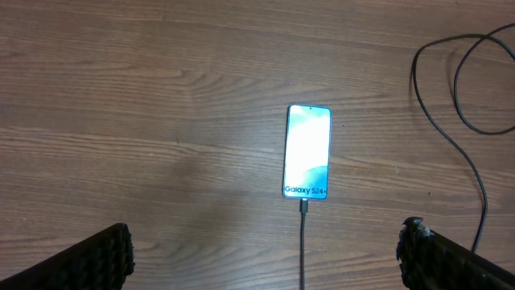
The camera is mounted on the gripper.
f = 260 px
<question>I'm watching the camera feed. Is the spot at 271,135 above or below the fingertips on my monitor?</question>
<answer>Above.</answer>
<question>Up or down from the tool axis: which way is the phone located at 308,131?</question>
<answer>Down.</answer>
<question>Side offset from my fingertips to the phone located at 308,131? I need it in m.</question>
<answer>0.086 m right.</answer>
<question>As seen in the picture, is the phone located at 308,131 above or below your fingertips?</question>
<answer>Above.</answer>
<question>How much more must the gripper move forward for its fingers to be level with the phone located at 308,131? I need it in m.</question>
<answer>0.342 m.</answer>
